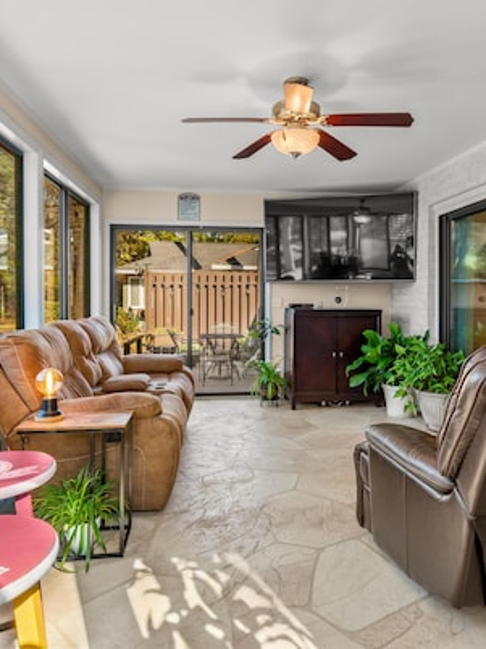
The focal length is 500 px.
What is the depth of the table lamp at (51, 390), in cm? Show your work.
Edge pixels: (49, 367), (49, 419)
Real span: about 25.5 cm
Apparent span = 419 - 367 = 52 px
Depth = focal length * real span / apparent span = 500 * 25.5 / 52 = 245.2 cm
